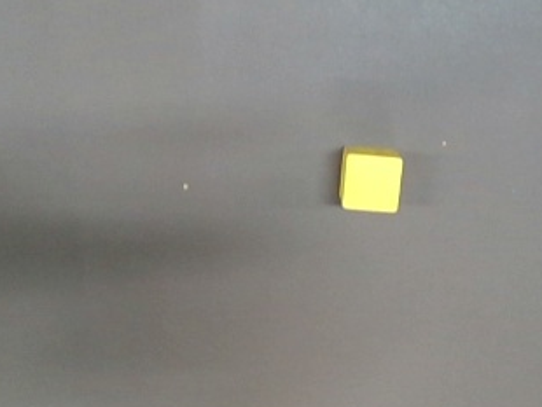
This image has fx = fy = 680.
Estimate the camera's range to the point at x=340, y=241. Report lengths in metres. Leave out the unit. 0.658
Estimate depth: the point at x=364, y=378. Report lengths in metres. Leave out the unit. 0.692
Give a pixel on the yellow block, and its distance along the optical axis in metres. x=371, y=182, 0.599 metres
